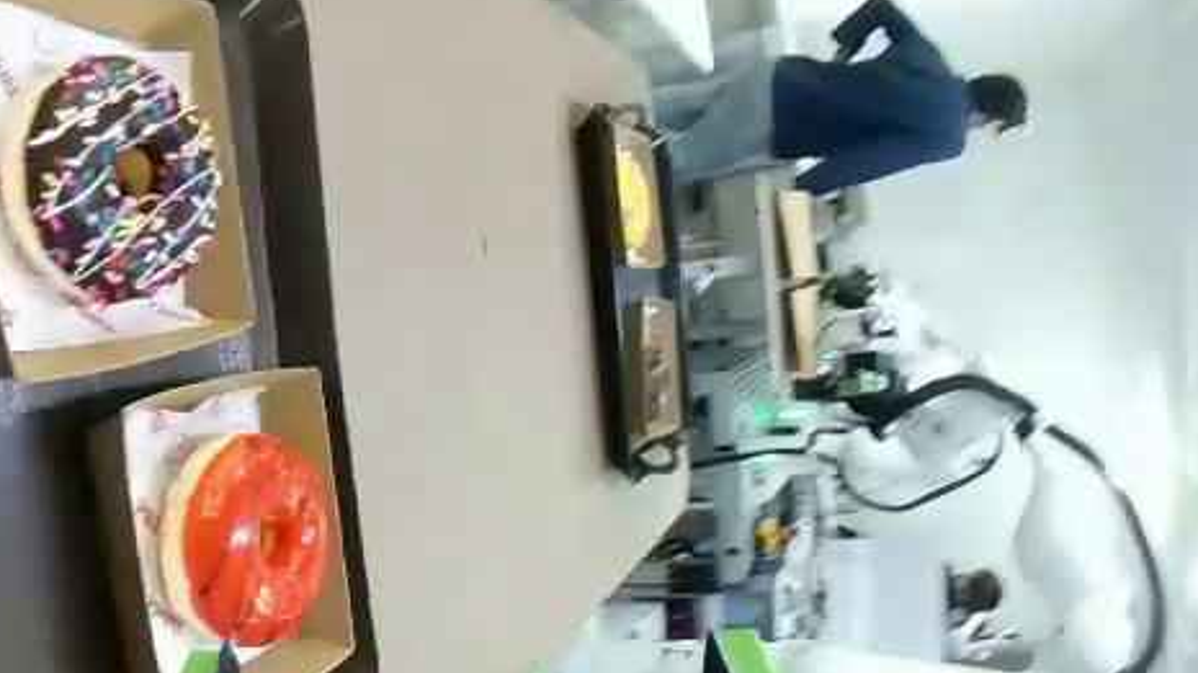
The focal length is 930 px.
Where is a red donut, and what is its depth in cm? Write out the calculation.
Location: (246, 524)
Edges: (246, 434), (246, 645)
Size in the image = 645 - 434 = 211 px
Physical size ~ 9.1 cm
Depth = focal length * physical size / size in the image = 930 * 9.1 / 211 = 40.1 cm
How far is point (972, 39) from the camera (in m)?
4.185
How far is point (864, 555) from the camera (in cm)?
301.3
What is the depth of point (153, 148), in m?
0.333
